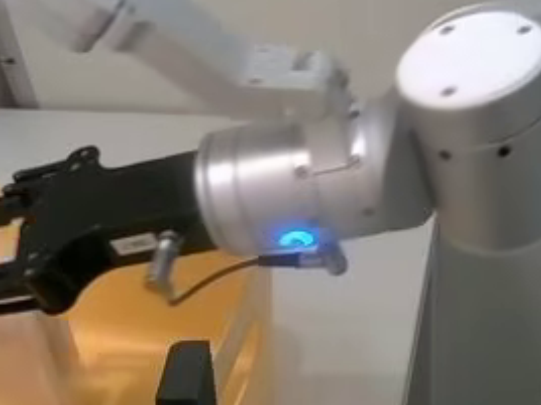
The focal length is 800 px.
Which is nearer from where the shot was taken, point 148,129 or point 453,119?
point 453,119

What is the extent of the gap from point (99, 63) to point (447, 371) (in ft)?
1.765

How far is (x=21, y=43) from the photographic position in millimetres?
857

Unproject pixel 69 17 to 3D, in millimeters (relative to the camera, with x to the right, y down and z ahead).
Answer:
(-66, -62, 280)

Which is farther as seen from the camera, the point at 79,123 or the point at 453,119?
the point at 79,123

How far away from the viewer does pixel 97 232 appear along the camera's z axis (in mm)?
346

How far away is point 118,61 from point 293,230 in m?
0.564

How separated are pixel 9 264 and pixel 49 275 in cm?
2.2

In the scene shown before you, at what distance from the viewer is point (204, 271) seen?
46.6 cm

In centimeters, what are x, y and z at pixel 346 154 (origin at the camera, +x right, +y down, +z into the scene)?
(2.9, -1.8, 30.3)

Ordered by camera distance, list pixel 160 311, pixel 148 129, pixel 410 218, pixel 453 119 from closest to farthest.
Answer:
pixel 453 119, pixel 410 218, pixel 160 311, pixel 148 129

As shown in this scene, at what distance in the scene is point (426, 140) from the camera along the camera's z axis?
28.9 cm

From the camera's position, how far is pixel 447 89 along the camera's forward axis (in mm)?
278

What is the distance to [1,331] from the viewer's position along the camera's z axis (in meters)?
0.427

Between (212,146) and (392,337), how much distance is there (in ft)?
0.836

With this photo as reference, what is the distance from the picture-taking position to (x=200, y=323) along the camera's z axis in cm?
50.1

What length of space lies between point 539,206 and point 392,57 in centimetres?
48.4

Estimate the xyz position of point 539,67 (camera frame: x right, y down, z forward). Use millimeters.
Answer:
(93, -47, 268)

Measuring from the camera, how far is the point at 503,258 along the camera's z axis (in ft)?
2.783

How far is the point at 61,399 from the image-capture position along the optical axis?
0.462m

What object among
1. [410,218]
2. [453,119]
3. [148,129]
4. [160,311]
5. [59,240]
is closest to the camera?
[453,119]

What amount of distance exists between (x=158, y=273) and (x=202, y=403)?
0.556 ft
